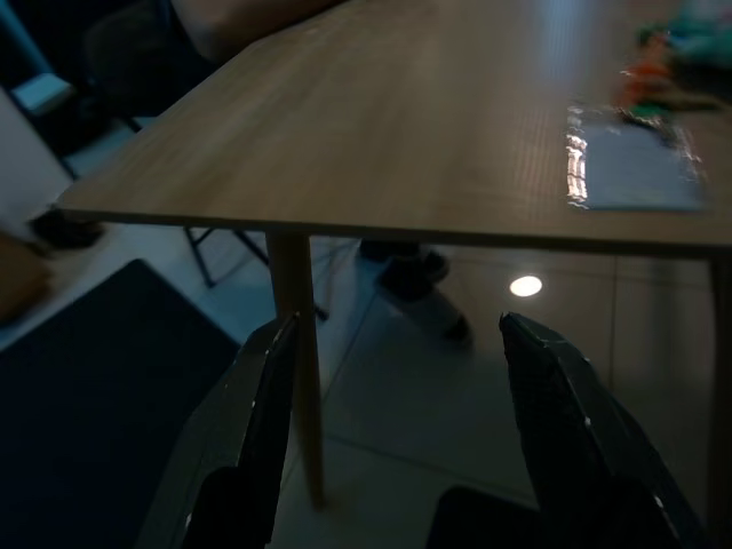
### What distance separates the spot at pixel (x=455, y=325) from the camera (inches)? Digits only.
38.9

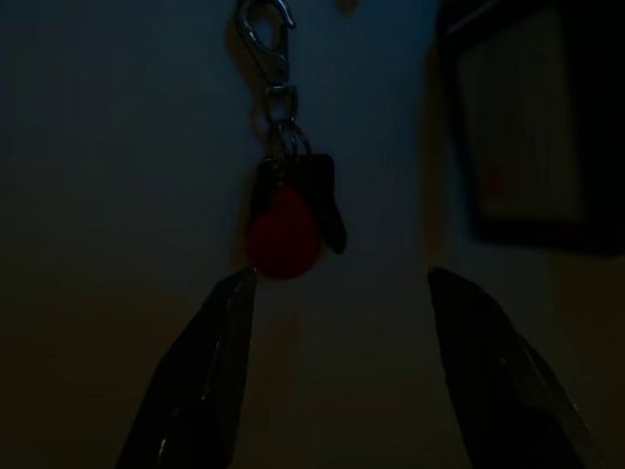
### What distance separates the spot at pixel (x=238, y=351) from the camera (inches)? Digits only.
3.6

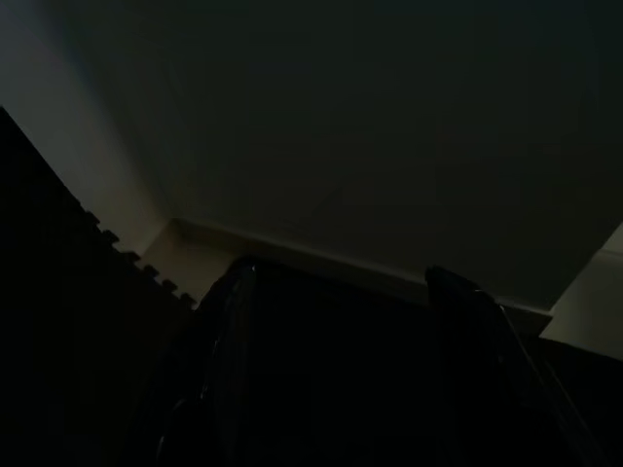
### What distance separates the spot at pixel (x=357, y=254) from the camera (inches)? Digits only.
32.9

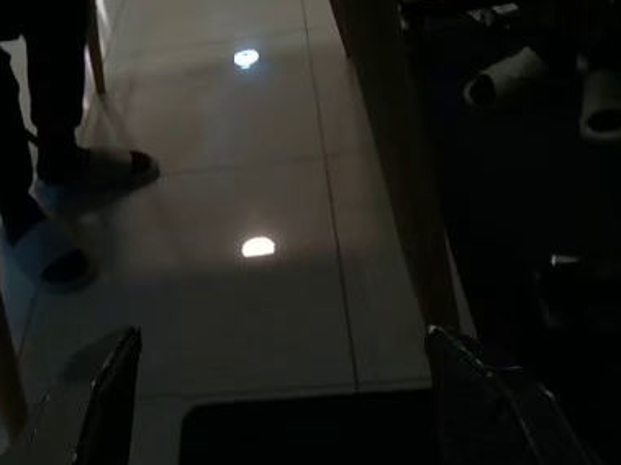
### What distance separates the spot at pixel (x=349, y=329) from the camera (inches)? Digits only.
40.1

